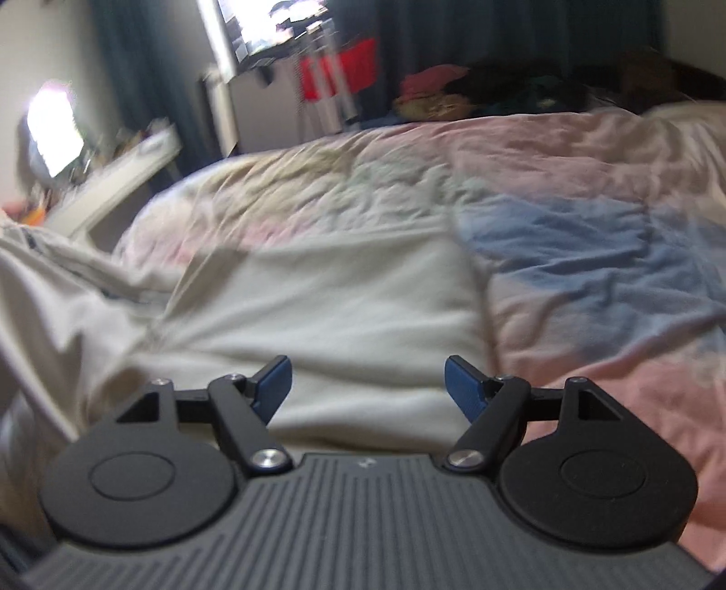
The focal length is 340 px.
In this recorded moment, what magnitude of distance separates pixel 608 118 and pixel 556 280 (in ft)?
1.358

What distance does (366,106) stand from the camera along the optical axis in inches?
55.43

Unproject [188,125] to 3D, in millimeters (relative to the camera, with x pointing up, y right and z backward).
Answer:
(906, -1021, -1570)

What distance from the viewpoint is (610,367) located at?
0.185m

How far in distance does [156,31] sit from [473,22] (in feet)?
5.471

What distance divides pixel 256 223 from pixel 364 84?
94.2 centimetres

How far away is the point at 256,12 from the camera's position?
1315mm

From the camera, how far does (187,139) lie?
157.9 cm

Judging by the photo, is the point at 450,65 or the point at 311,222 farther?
the point at 450,65

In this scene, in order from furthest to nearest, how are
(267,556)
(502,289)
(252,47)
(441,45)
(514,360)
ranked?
(252,47) → (441,45) → (502,289) → (514,360) → (267,556)

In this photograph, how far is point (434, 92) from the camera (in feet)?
3.787

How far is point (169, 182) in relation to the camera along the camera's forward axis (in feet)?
5.392

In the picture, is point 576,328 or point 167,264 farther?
point 167,264

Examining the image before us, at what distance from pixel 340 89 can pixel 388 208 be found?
94.2 centimetres

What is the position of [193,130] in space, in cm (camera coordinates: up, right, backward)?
(89.0, -100.3, -160.8)

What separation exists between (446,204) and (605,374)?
25.2 centimetres

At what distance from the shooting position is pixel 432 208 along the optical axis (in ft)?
1.221

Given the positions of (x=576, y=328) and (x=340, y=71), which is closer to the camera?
(x=576, y=328)

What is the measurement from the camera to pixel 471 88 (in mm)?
1044

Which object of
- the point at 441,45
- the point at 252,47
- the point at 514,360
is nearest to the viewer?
the point at 514,360

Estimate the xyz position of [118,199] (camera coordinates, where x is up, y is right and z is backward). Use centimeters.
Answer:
(38.6, -112.5, -117.9)

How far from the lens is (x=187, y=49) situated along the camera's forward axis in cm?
136.3

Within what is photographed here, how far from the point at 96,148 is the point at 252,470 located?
2.008 metres
